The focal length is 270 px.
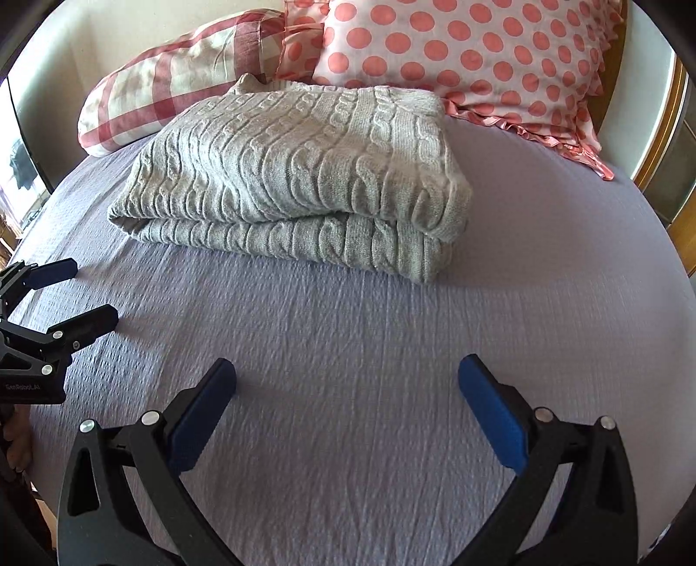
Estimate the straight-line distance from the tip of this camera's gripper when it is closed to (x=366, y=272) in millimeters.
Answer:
44

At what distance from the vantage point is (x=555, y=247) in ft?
0.493

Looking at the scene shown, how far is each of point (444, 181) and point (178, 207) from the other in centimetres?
14.5

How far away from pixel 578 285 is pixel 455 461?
0.142 meters

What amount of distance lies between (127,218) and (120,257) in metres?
0.029

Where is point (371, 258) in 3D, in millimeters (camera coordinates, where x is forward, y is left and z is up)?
(127, -11, 12)

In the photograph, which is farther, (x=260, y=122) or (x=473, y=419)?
(x=260, y=122)

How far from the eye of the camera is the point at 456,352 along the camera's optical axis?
11.0cm

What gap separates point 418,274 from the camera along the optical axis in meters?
0.121

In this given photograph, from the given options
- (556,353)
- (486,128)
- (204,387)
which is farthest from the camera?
(486,128)

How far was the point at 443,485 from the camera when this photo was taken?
78mm

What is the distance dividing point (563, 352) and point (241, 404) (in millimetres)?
162

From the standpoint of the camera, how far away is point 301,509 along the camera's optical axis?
7.4cm

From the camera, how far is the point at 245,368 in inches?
4.22

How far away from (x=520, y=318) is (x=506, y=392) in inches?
2.33

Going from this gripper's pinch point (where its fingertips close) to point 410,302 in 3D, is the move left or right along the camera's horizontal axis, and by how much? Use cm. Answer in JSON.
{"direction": "right", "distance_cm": 2.9}

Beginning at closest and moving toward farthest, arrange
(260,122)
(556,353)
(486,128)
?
(556,353), (260,122), (486,128)

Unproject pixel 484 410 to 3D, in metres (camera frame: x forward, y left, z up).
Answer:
(0.081, -0.050, -0.047)

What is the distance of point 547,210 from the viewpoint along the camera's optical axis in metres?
0.174

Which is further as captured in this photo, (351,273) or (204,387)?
(351,273)

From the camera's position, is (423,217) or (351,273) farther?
(351,273)

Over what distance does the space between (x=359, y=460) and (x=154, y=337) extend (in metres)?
0.117

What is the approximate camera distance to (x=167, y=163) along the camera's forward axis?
14.0 centimetres

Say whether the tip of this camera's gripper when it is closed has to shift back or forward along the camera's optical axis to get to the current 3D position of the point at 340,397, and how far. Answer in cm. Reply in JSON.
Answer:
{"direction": "back", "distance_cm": 2.8}

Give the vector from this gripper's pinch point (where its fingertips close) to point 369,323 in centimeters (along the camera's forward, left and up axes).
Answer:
(-1.0, -0.8, 1.9)

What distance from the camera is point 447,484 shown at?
0.078 m

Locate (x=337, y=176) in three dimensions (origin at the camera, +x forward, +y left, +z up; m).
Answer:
(0.102, 0.004, 0.044)
